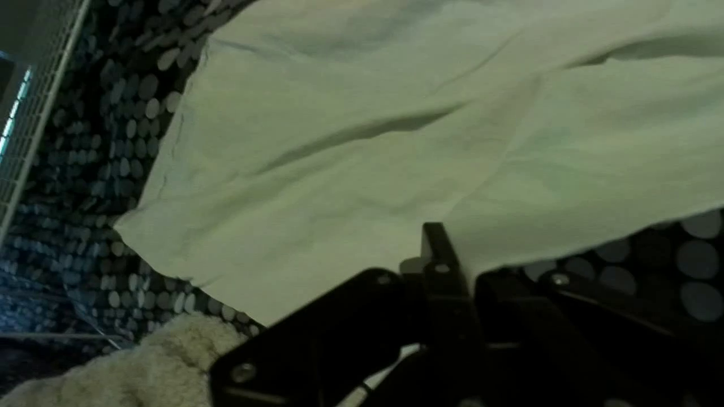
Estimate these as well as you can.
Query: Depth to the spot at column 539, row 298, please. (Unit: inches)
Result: Depth: 4.1 inches.
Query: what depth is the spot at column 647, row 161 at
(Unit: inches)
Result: Maybe 9.9 inches.
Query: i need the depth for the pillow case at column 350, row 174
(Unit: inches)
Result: 14.4 inches or so.
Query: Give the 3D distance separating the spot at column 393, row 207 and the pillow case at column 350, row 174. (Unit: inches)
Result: Just about 2.1 inches.
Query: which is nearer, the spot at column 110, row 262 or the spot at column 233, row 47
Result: The spot at column 233, row 47 is closer.
